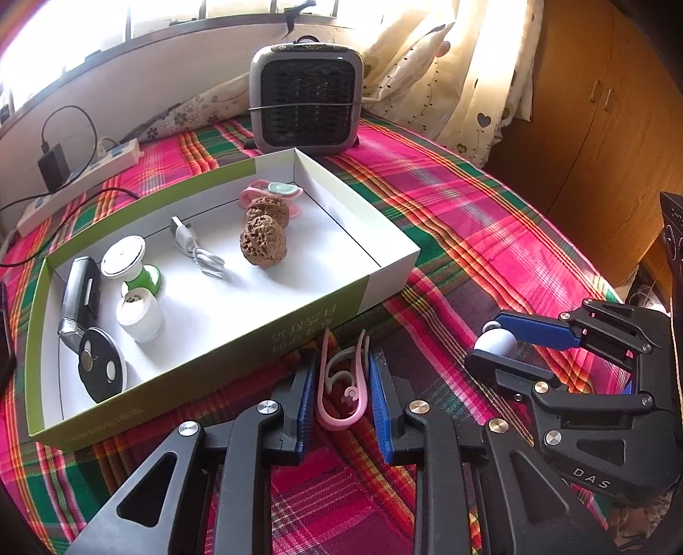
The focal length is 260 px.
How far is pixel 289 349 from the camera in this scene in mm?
127

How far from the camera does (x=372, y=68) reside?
377mm

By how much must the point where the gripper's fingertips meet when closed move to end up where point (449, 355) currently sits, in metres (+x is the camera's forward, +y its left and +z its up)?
(0.009, -0.062, -0.003)

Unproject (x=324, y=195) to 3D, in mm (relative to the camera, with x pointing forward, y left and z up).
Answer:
(193, 13, 73)

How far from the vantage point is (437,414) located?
73mm

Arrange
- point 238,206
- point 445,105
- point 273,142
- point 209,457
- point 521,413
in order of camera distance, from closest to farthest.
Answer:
point 209,457 < point 521,413 < point 238,206 < point 273,142 < point 445,105

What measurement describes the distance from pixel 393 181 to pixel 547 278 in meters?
0.18

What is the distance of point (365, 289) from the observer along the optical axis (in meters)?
0.13

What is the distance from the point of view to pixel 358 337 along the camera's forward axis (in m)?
0.14

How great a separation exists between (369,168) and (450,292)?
171 millimetres

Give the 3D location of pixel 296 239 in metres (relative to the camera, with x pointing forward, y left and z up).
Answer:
(0.180, 0.032, 0.036)

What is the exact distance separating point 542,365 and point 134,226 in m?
0.32

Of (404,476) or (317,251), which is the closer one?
(404,476)

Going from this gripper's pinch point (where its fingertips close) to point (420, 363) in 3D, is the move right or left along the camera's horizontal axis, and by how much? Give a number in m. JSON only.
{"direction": "right", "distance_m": 0.043}

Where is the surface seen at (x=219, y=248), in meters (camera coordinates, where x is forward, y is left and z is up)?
(0.168, 0.085, 0.029)

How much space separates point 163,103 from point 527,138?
1.04 m

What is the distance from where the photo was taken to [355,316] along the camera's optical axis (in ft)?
0.49

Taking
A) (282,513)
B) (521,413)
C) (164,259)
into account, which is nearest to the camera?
(282,513)

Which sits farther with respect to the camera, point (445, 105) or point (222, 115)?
point (445, 105)

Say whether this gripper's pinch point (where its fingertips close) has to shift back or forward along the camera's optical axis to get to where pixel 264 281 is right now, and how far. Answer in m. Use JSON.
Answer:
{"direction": "forward", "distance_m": 0.025}

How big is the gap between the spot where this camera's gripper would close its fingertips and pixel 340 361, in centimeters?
0.1

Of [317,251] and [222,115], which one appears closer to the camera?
[317,251]

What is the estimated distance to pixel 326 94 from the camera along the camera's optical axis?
21.2 centimetres

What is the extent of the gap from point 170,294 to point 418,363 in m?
0.15

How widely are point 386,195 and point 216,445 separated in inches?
9.12

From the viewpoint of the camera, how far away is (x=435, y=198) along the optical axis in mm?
242

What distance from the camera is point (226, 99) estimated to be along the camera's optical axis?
1.048ft
